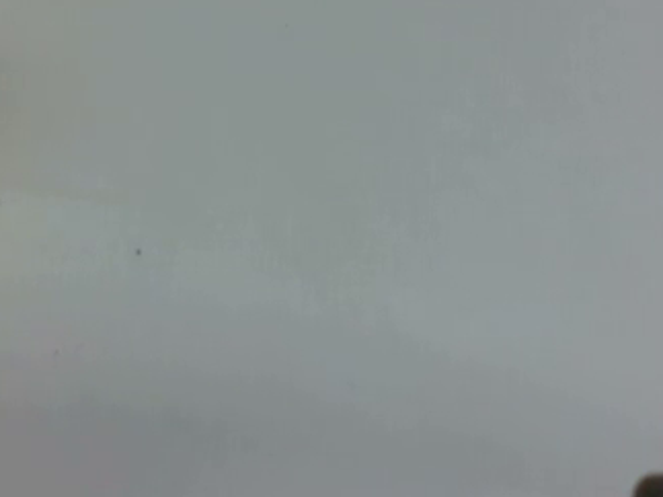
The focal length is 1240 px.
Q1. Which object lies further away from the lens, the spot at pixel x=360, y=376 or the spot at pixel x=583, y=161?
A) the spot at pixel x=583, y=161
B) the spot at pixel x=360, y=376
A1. A

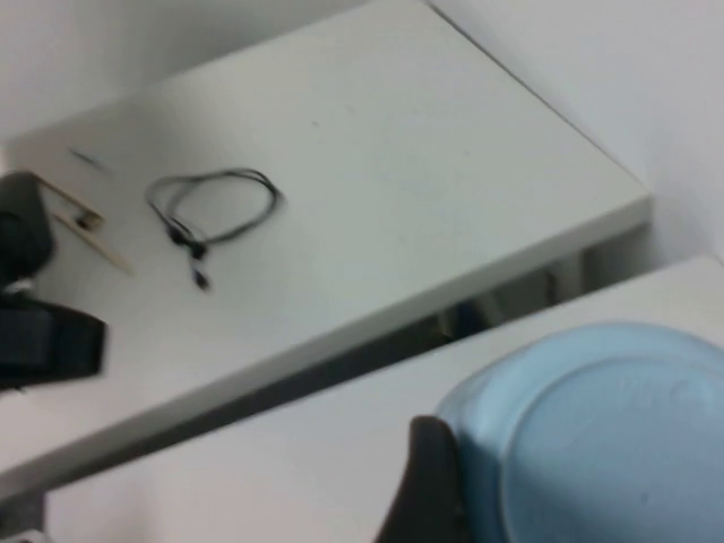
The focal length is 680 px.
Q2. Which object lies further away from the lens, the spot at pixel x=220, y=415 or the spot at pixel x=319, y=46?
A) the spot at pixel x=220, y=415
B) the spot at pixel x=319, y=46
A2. B

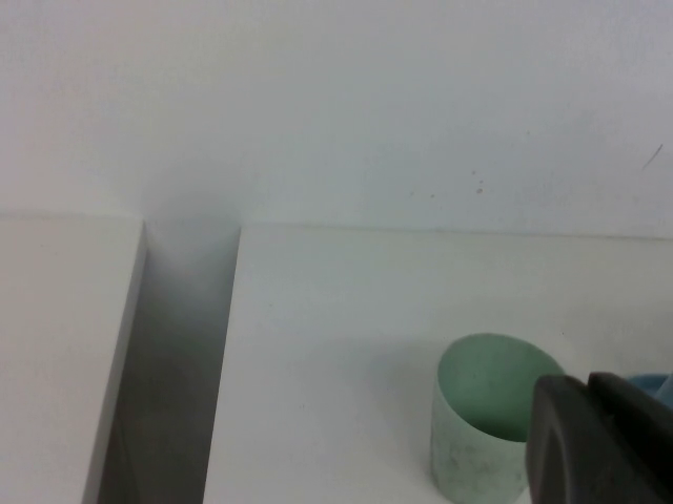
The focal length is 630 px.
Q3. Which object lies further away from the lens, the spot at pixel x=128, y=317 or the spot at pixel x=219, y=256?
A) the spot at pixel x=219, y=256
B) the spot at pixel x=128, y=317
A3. A

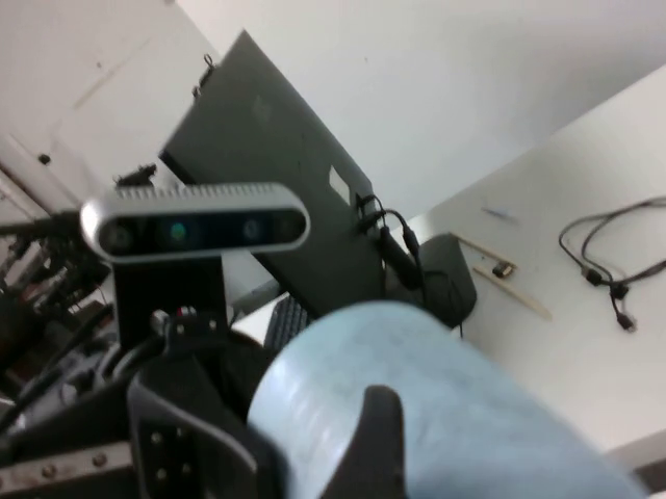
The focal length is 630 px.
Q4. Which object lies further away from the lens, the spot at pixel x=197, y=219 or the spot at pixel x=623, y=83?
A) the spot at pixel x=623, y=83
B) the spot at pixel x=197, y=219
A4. A

